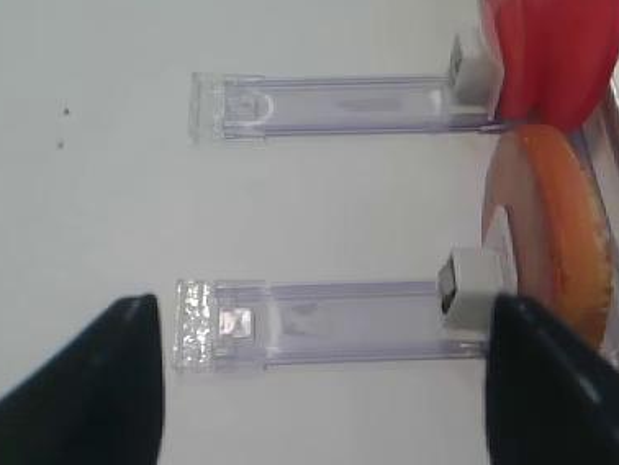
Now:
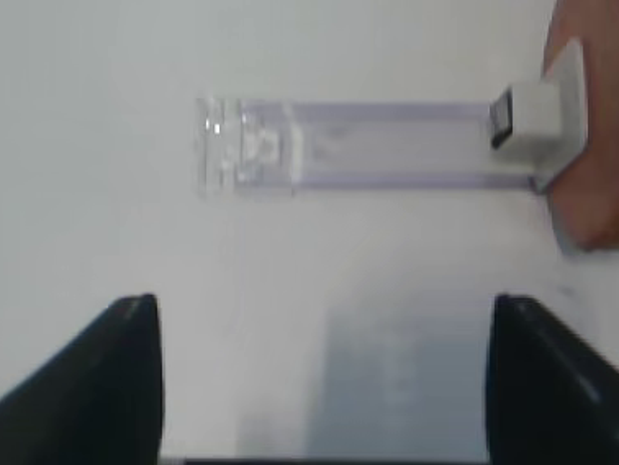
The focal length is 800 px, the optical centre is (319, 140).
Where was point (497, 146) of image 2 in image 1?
[446, 310]
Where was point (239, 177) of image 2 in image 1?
[216, 353]
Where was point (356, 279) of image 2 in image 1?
[325, 445]
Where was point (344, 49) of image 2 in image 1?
[310, 235]
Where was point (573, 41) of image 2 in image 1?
[500, 208]
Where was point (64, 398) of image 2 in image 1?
on the gripper
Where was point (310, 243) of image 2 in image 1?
[281, 411]
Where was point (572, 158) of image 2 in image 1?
hidden
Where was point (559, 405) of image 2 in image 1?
on the gripper
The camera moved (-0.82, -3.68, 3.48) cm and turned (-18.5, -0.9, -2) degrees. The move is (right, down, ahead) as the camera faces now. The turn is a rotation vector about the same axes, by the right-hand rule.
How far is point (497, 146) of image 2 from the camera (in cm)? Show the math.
In image 1: (446, 310)
Lens distortion: small
With the camera's turn undone = (446, 310) rotated by (18.5, 0.9, 2) degrees = (455, 53)
Disparity in y = 53 - 146 = -93 px
Pixels from centre = 53 - 140 = -87 px
Depth = (focal length * move down - pixels from centre * move ahead) / disparity = (800 * (-3.68) - (-87) * 3.48) / (-93) = (-2944 - (-302.76)) / (-93) = -2641.24 / (-93) = 28.4 cm
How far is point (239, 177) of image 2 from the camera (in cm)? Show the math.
In image 1: (216, 353)
Lens distortion: small
With the camera's turn undone = (216, 353) rotated by (18.5, 0.9, 2) degrees = (229, 86)
Disparity in y = 86 - 177 = -91 px
Pixels from centre = 86 - 140 = -54 px
Depth = (focal length * move down - pixels from centre * move ahead) / disparity = (800 * (-3.68) - (-54) * 3.48) / (-91) = (-2944 - (-187.92)) / (-91) = -2756.08 / (-91) = 30.3 cm
